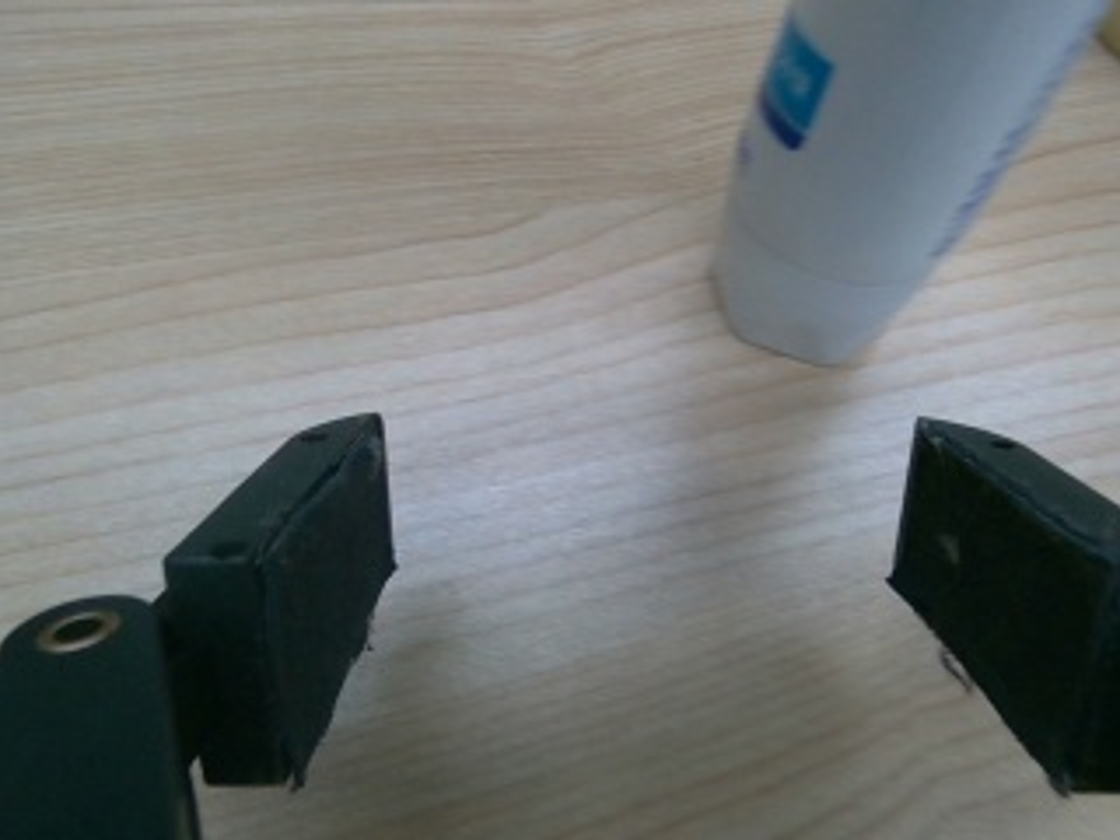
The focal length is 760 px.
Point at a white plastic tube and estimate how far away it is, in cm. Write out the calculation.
Position in the image: (883, 173)
Edges: (769, 70), (981, 206)
Apparent size = √((981 − 769)² + (206 − 70)²) = 252 px
True size ≈ 3.5 cm
Depth = focal length × true size ÷ apparent size = 760 × 3.5 ÷ 252 = 10.6 cm
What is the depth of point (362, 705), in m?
0.108
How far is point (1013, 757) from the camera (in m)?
0.109
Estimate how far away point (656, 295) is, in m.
0.146
